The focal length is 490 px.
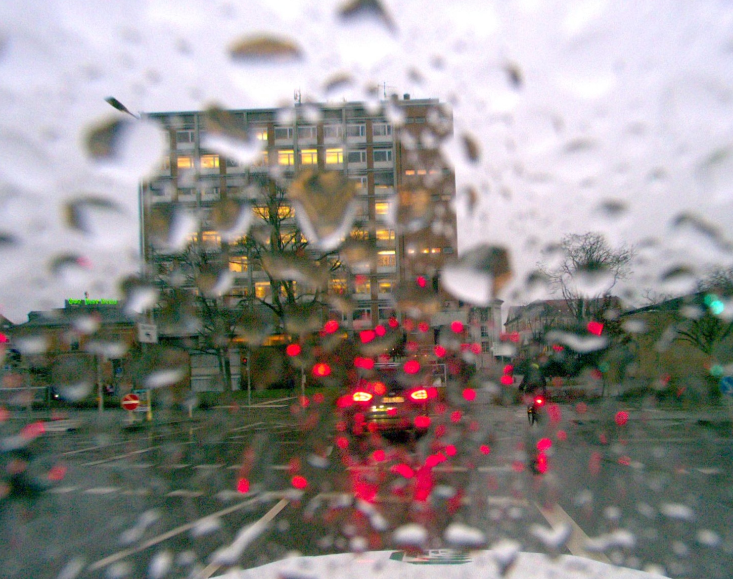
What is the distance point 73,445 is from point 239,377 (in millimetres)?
38287

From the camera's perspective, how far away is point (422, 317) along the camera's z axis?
219 feet

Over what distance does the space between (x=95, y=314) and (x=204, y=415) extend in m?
5.45

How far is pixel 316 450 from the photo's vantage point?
32.5 feet

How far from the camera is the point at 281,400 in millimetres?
35561

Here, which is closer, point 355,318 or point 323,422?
point 323,422

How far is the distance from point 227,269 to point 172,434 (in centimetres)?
5442

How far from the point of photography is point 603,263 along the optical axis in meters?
55.1

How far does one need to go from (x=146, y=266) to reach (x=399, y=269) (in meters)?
49.4

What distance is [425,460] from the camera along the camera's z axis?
396 inches

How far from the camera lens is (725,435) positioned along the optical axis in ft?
36.9

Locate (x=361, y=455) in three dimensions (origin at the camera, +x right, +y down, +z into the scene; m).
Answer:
(-0.09, 3.47, 10.06)

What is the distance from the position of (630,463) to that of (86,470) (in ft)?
57.0

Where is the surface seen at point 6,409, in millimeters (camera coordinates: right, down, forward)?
(-1959, 671, 2879)

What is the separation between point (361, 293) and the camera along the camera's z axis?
68.8 metres

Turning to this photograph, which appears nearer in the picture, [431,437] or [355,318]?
[431,437]

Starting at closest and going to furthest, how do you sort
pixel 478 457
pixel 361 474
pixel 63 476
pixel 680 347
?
1. pixel 478 457
2. pixel 361 474
3. pixel 63 476
4. pixel 680 347

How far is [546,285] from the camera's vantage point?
189 ft

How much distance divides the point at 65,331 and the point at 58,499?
77.1 metres

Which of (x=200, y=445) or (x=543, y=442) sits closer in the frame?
(x=543, y=442)

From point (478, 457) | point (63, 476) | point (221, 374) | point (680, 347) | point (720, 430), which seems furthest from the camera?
point (221, 374)

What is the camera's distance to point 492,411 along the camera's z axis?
1169 centimetres

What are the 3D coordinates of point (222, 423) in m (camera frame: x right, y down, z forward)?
(-5.47, 5.11, 19.07)
